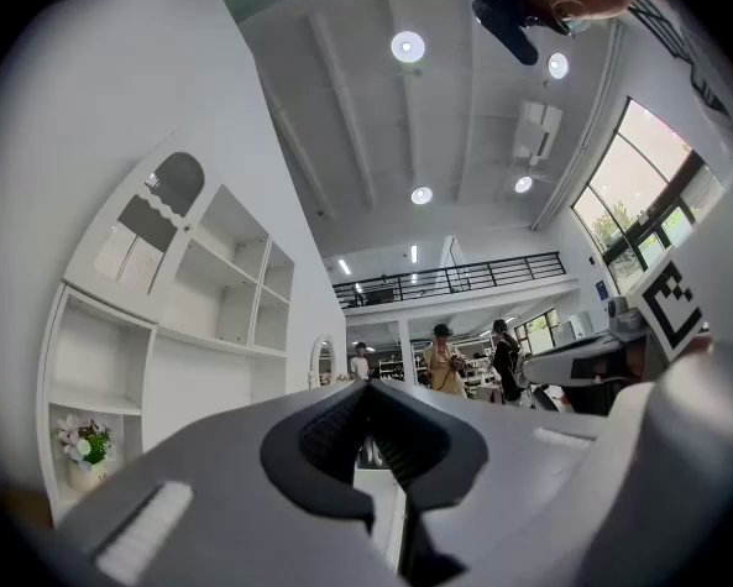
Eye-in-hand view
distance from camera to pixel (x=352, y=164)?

about 453.2cm

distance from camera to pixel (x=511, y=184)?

about 458.5cm

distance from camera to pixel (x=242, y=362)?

about 92.0cm

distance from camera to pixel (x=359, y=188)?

about 521.4cm

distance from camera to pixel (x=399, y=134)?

about 376.7cm

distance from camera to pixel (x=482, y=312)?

about 490.0cm

